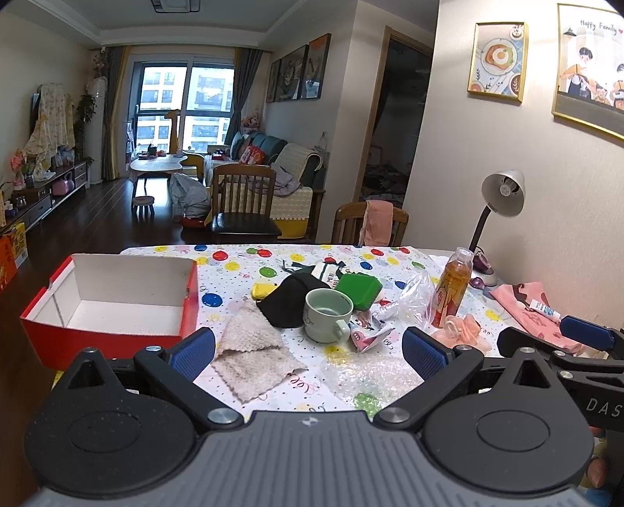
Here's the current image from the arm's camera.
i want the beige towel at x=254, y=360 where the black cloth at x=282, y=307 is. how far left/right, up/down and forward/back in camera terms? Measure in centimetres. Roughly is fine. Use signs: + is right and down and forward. 4, -7, 8
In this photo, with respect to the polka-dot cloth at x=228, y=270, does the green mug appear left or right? right
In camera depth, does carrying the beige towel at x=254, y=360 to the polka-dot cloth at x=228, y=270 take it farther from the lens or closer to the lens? farther
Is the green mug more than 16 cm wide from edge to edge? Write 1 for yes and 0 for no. 0
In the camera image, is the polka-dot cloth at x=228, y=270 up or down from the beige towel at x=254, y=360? up
